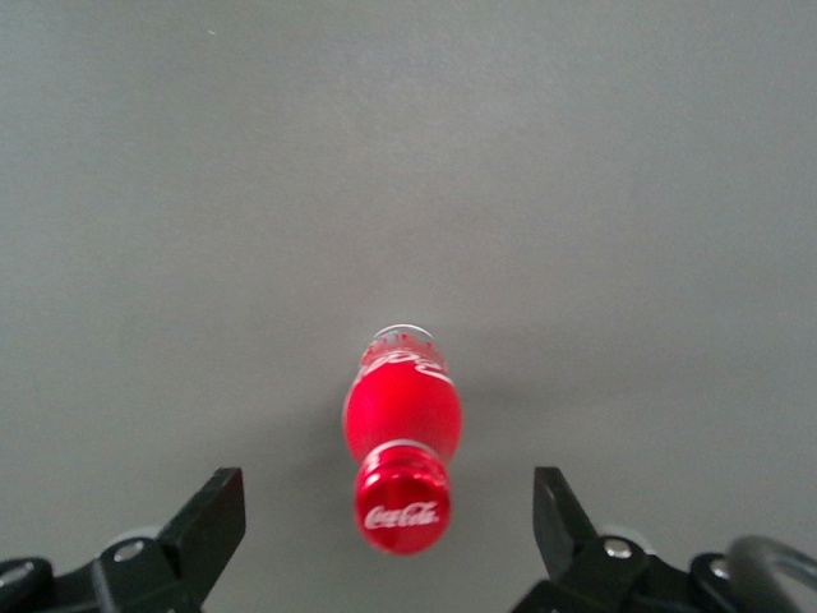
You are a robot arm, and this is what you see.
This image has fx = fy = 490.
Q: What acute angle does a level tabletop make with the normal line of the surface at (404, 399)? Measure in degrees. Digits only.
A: 22
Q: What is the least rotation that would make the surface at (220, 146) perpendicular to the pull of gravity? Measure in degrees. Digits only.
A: 0
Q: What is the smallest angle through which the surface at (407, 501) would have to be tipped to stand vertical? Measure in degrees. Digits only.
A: 87
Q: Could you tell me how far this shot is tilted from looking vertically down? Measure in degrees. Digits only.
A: 6
